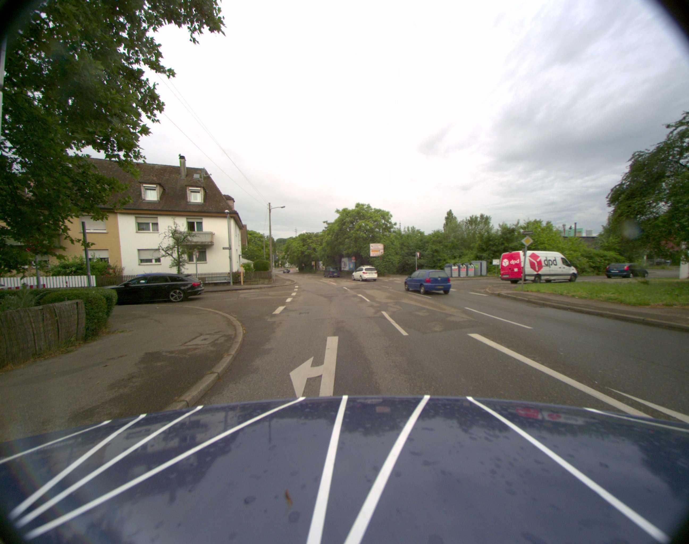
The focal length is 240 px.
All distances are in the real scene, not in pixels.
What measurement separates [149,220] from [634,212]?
32354 millimetres

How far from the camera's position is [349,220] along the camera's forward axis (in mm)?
37486

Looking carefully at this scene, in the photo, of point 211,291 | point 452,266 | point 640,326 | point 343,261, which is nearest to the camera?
point 640,326

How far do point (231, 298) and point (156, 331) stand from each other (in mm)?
7837

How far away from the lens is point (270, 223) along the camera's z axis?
31.1 metres

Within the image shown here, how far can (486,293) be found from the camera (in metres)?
14.9

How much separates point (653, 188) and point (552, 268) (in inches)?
368

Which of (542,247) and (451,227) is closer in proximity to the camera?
(542,247)

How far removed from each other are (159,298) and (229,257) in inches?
325

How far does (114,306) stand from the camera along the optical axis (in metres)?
6.31

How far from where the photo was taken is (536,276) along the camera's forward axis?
1815 cm

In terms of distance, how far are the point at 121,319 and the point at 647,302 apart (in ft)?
58.0

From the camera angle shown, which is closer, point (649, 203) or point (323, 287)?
point (649, 203)

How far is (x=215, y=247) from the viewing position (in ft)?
76.4

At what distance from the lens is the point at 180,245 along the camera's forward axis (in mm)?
19377

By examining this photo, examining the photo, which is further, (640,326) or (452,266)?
(452,266)

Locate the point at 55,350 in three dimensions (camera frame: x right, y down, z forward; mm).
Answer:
(-5185, 1346, 4320)

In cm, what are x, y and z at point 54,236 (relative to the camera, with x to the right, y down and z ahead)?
(-633, -83, 526)

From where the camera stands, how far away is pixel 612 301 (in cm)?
878

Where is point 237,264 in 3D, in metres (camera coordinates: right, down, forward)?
(-11.41, -1.05, 25.48)

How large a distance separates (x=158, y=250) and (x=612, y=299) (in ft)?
98.9

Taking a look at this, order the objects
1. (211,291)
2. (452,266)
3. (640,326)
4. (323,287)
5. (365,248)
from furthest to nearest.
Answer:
1. (365,248)
2. (452,266)
3. (323,287)
4. (211,291)
5. (640,326)

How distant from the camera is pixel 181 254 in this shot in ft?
64.4
